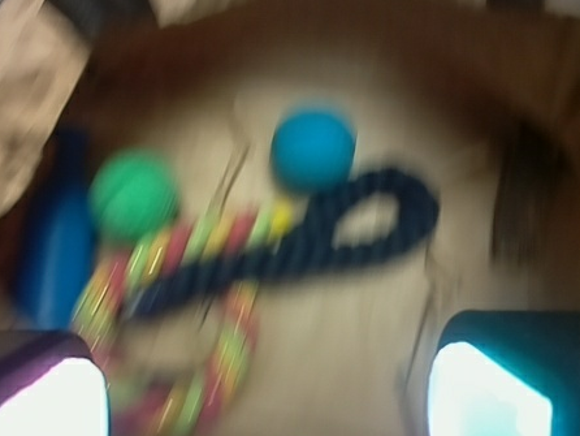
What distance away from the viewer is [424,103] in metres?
0.240

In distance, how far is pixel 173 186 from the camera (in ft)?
0.653

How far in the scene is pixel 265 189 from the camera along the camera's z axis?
225 mm

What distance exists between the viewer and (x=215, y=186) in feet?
0.731

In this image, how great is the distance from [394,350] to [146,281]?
0.123 m

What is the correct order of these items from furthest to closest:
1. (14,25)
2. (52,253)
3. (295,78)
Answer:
(295,78), (52,253), (14,25)

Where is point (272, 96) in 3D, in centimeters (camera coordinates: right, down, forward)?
(-0.9, -6.7, 23.7)

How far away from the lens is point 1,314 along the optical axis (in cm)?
17.3

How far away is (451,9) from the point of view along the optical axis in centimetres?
16.7

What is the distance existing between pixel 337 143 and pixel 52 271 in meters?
0.144

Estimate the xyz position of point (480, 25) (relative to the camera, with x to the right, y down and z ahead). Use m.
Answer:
(0.075, -0.075, 0.168)

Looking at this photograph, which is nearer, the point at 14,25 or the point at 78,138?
the point at 14,25

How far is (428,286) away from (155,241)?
0.445ft

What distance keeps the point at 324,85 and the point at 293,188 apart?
63mm

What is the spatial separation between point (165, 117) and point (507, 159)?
0.183 m

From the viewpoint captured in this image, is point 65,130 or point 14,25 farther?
point 65,130

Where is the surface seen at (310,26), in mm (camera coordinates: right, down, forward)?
(11, -97, 216)

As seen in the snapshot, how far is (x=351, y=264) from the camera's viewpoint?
0.209 m

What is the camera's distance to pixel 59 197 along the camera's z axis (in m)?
0.191

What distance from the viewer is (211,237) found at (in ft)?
0.658

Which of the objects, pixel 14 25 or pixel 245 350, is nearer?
pixel 14 25

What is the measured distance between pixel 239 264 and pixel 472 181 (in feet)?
0.432

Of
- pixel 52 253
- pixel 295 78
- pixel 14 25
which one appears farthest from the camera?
pixel 295 78
